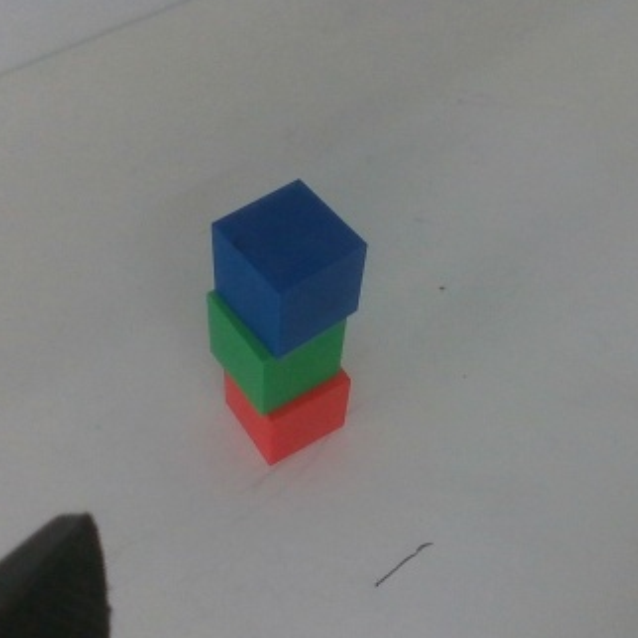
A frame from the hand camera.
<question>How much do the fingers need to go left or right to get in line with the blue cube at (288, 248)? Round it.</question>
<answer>Left by 3 centimetres</answer>
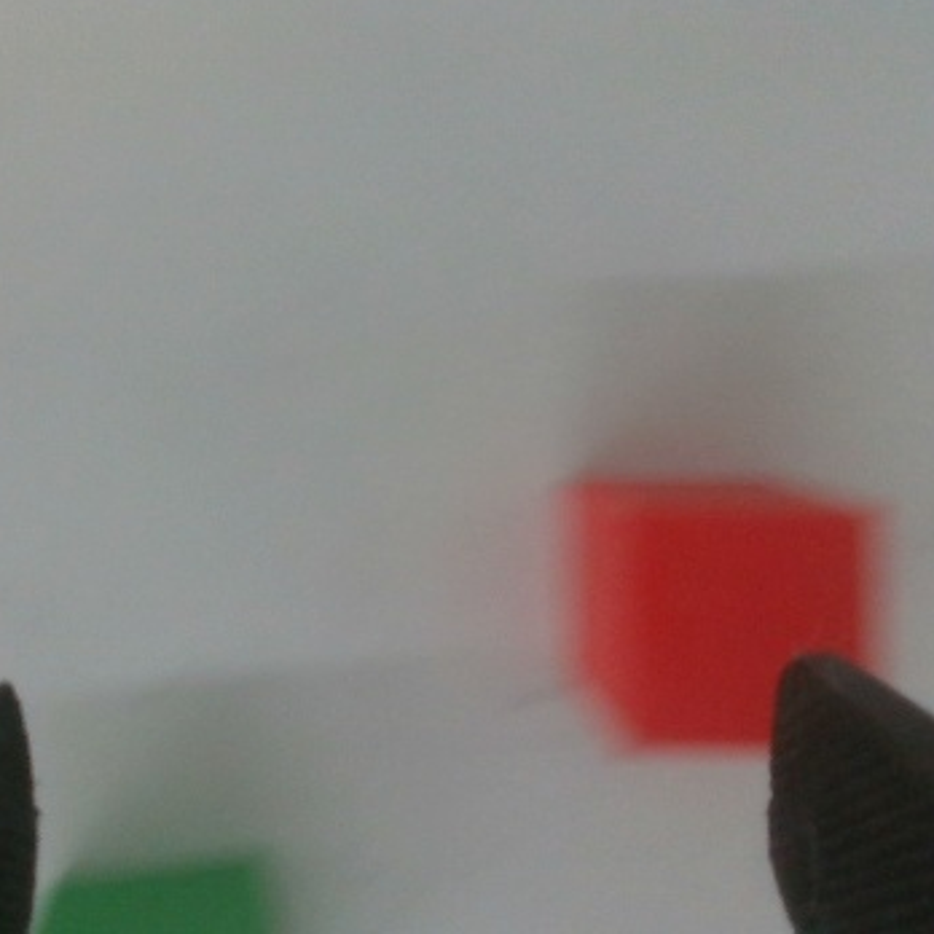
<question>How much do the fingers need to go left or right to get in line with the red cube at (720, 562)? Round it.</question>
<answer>Right by 5 centimetres</answer>
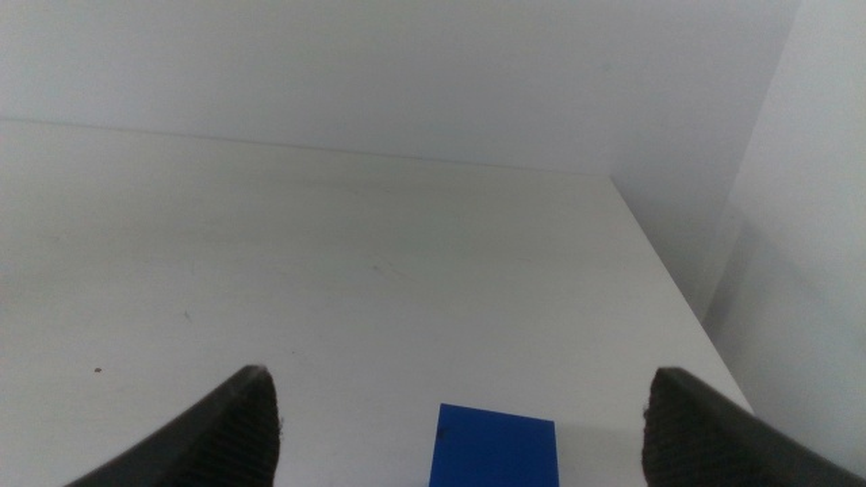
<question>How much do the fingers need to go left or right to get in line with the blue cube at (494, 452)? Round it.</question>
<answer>Right by 2 centimetres</answer>
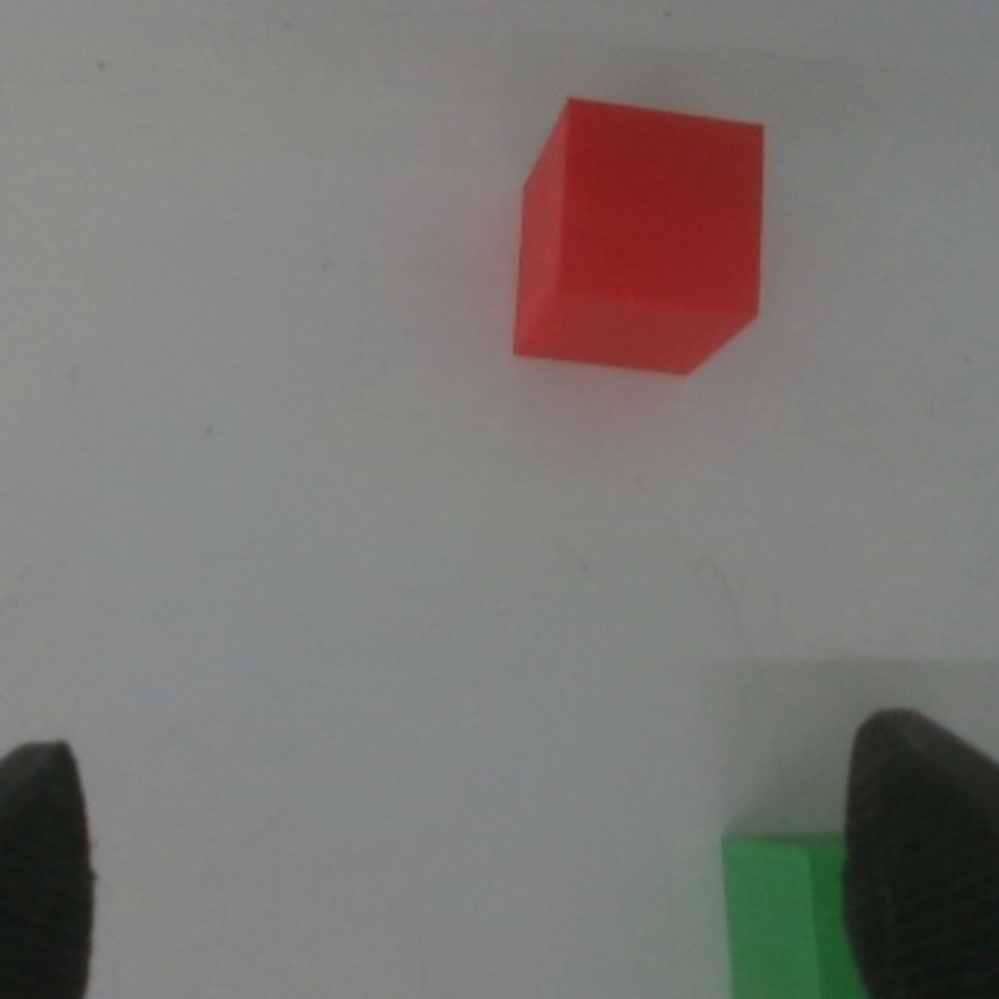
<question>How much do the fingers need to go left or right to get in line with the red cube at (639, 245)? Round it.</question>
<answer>Right by 4 centimetres</answer>
